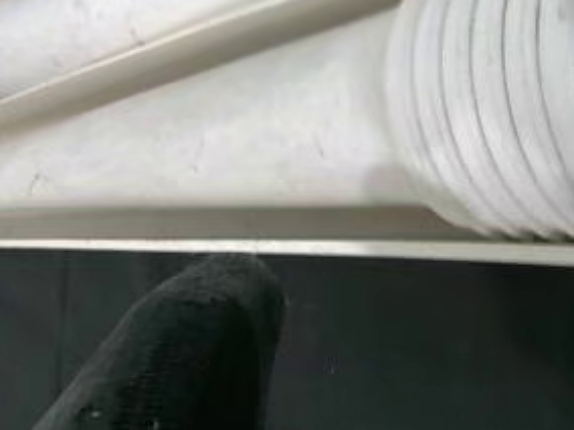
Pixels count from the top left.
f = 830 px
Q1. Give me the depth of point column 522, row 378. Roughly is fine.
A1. ~181 mm

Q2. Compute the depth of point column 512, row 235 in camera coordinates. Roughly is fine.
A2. ~131 mm

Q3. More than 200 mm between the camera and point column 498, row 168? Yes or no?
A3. No

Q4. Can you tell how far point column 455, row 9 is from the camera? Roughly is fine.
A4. ~125 mm

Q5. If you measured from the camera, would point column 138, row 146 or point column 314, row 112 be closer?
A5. Point column 314, row 112

